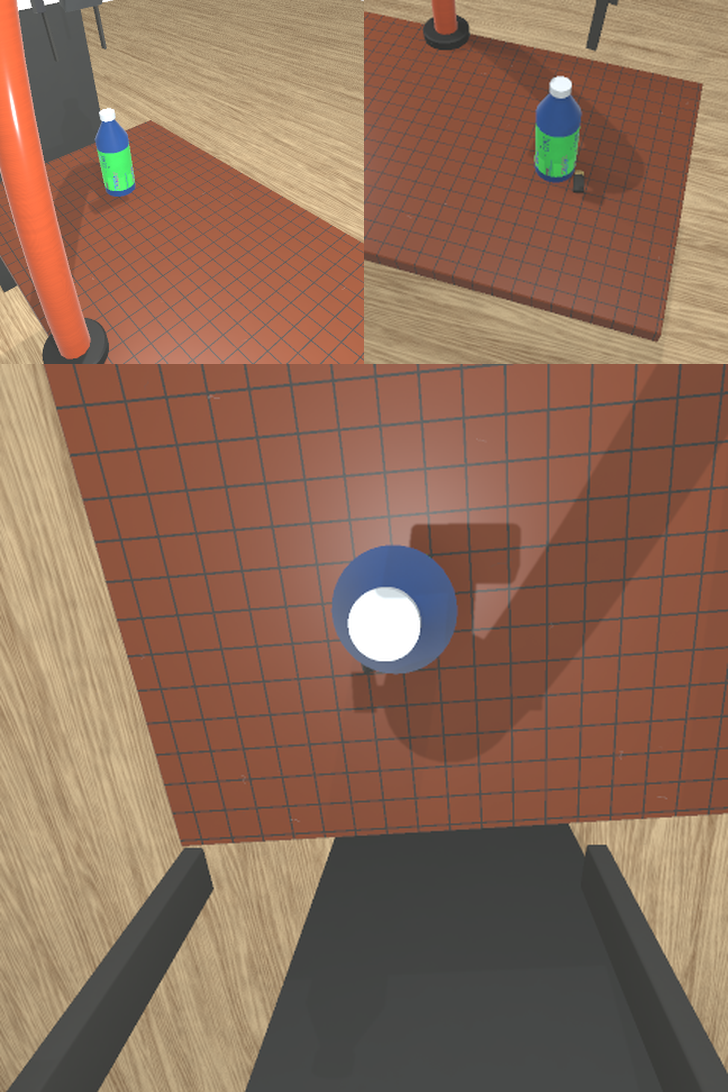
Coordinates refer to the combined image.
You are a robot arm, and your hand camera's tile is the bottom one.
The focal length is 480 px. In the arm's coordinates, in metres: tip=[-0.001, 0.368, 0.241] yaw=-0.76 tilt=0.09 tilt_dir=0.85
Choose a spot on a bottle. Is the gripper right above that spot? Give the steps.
Bottle: pixel (393, 611)
Spot straight below the gripper: (421, 652)
Error right in the picture ≈ -0.007 m
Error up in the picture ≈ 0.050 m
Picture right, in the arm's axes = (cos(yaw), sin(yaw)) = (cos(-0.76), sin(-0.76)) = (0.725, -0.689)
Picture up, in the arm's axes = (-sin(yaw), cos(yaw)) = (0.689, 0.725)
Move = error right · picture right + error up · picture up = -0.007 · (0.725, -0.689) + 0.050 · (0.689, 0.725) = (0.029, 0.041) m
Target = tip + move = (-0.001, 0.368) + (0.029, 0.041) = (0.028, 0.409) m
Distance to move = √(0.029² + 0.041²) = 0.050 m
Lined up (within 0.02 m)? 0.050 ≥ 0.02, so no
